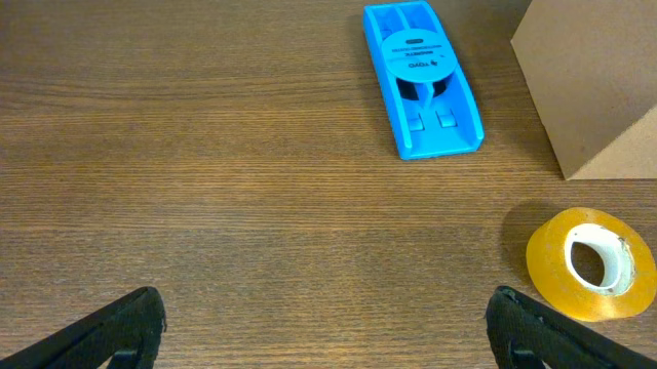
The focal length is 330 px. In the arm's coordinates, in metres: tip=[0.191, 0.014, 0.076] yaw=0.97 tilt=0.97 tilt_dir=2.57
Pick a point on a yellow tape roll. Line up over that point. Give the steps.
Yellow tape roll: at (619, 298)
Spot straight below the gripper: (334, 333)
Offset right in the picture ≈ 0.138 m
Offset up in the picture ≈ 0.013 m
Picture right, in the arm's axes = (cos(yaw), sin(yaw)) = (cos(0.97), sin(0.97)) = (0.565, 0.825)
Picture up, in the arm's axes = (-sin(yaw), cos(yaw)) = (-0.825, 0.565)
Move = offset right × picture right + offset up × picture up = 0.138 × (0.565, 0.825) + 0.013 × (-0.825, 0.565) = (0.067, 0.121) m
New position = tip + move = (0.191, 0.014) + (0.067, 0.121) = (0.258, 0.135) m
Distance to move = √(0.067² + 0.121²) = 0.138 m
Already lined up (within 0.02 m)? 0.138 ≥ 0.02, so no
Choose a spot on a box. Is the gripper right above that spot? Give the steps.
Box: at (585, 41)
Spot straight below the gripper: (334, 333)
Offset right in the picture ≈ 0.150 m
Offset up in the picture ≈ 0.153 m
Picture right, in the arm's axes = (cos(yaw), sin(yaw)) = (cos(0.97), sin(0.97)) = (0.565, 0.825)
Picture up, in the arm's axes = (-sin(yaw), cos(yaw)) = (-0.825, 0.565)
Move = offset right × picture right + offset up × picture up = 0.150 × (0.565, 0.825) + 0.153 × (-0.825, 0.565) = (-0.041, 0.210) m
New position = tip + move = (0.191, 0.014) + (-0.041, 0.210) = (0.150, 0.224) m
Distance to move = √((-0.041)² + 0.210²) = 0.214 m
Lined up (within 0.02 m)? 0.214 ≥ 0.02, so no
